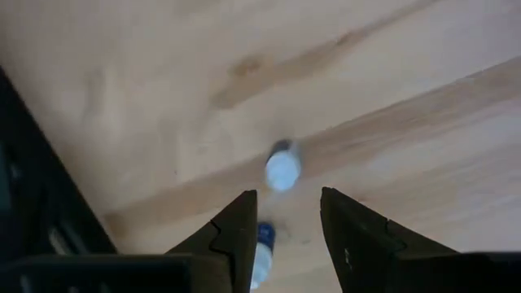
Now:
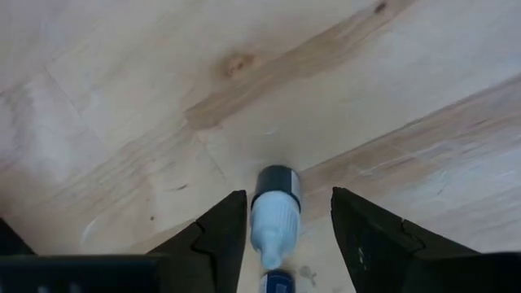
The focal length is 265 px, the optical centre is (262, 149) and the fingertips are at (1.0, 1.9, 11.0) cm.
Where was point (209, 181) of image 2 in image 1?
[223, 146]
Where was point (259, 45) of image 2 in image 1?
[264, 56]
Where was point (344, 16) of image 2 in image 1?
[323, 41]
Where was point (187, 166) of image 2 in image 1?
[209, 134]
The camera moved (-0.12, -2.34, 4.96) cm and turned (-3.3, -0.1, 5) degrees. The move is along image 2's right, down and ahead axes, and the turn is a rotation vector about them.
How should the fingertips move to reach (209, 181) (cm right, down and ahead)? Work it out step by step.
In image 1: (223, 146)
Lens distortion: small
Without the rotation = (223, 146) rotated by (3.3, 0.1, -5) degrees = (223, 134)
Parallax in y = 134 − 181 = -47 px
Pixels from centre = 134 − 149 = -15 px
Depth = (focal length × move down − pixels from centre × move ahead) / parallax = (265 × (-2.34) − (-15) × 4.96) / (-47) = (-620.1 − (-74.4)) / (-47) = -545.7 / (-47) = 11.6 cm
Right of the camera = (x − centre x) × depth / focal length = (209 − 262) × 11.6 / 265 = -2.3 cm
Down from the camera = (y − centre y) × depth / focal length = (181 − 149) × 11.6 / 265 = 1.4 cm
From the fingertips = (right, down, depth) − fingertips = (-2.3, 1.4, 11.6) − (1.0, 1.9, 11.0) = (-3.3, -0.5, 0.6) cm
Between the fingers? maybe
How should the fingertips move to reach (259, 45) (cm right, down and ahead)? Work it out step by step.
In image 1: (264, 56)
Lens distortion: small
Without the rotation = (264, 56) rotated by (3.3, 0.1, -5) degrees = (256, 39)
Parallax in y = 39 − 45 = -6 px, too small to triangulate
Depth ≈ 10.1 cm
Right of the camera = (x − centre x) × depth / focal length = (259 − 262) × 10.1 / 265 = -0.1 cm
Down from the camera = (y − centre y) × depth / focal length = (45 − 149) × 10.1 / 265 = -4.0 cm
From the fingertips = (right, down, depth) − fingertips = (-0.1, -4.0, 10.1) − (1.0, 1.9, 11.0) = (-1.1, -5.9, -0.9) cm
Between the fingers? no
